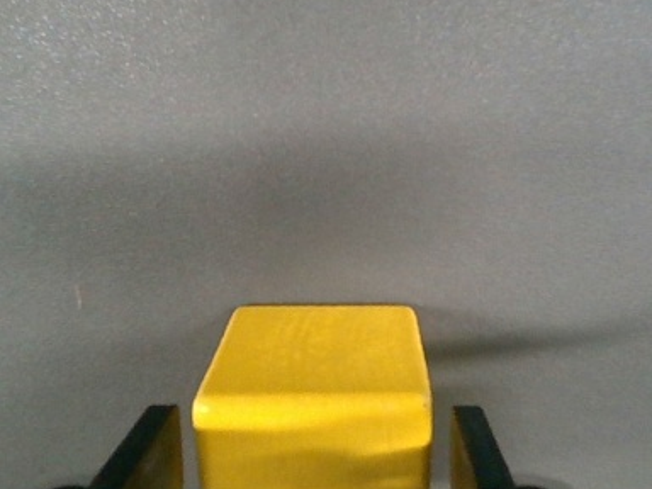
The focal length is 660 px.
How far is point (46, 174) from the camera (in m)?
0.170
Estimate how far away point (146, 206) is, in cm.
17.2
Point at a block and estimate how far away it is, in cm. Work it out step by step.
Position in the image: (311, 430)
Edge pixels: (197, 450), (430, 450)
Apparent span = 430 − 197 = 233 px
Real span ≈ 4.7 cm
Distance from the camera = focal length × real span / apparent span = 660 × 4.7 / 233 = 13.3 cm
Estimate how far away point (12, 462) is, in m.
0.189
